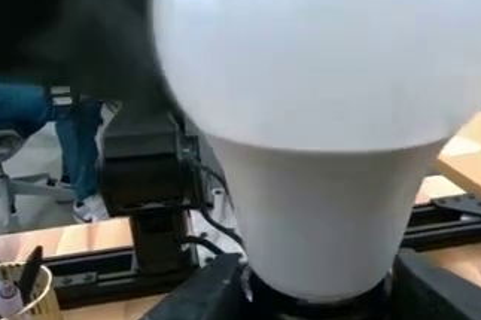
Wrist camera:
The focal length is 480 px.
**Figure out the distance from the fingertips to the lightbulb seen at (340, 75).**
About 2.4 inches from the lightbulb seen at (340, 75).

